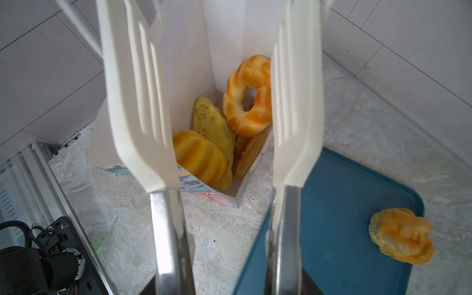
### For the teal tray seen at [344, 217], what's the left/right correction for the gripper, in cm? Digits only. Count right as positive.
+24.5

### From this vantage point, how far off is the teal tray seen at [344, 217], in cm? Digits only.
34.0

